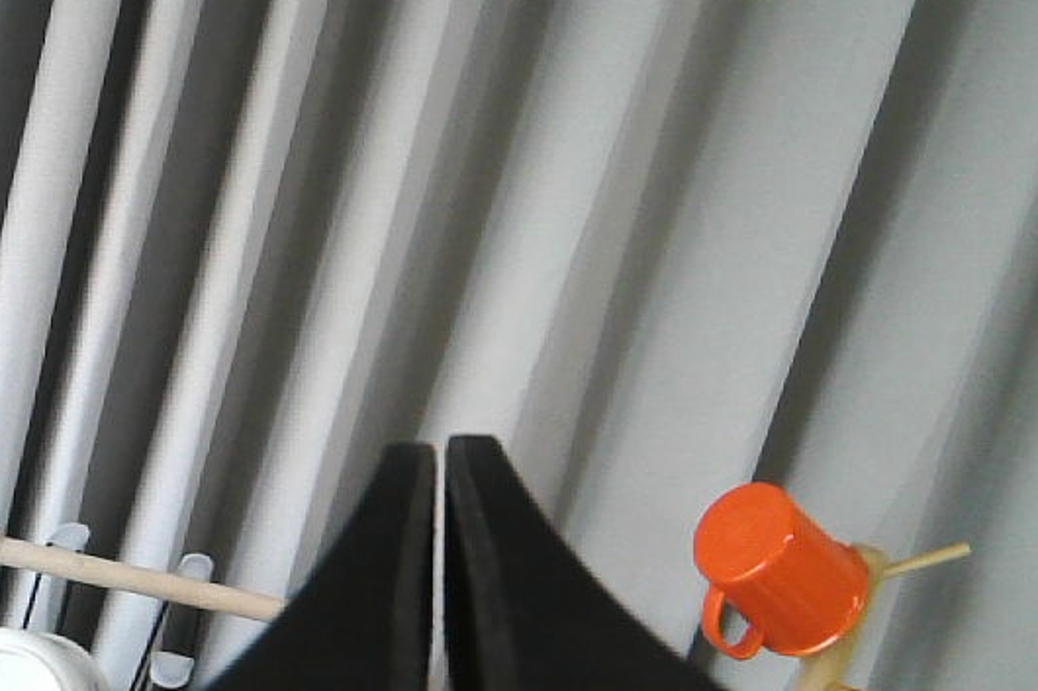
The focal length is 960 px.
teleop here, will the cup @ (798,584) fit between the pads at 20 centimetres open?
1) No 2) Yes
2)
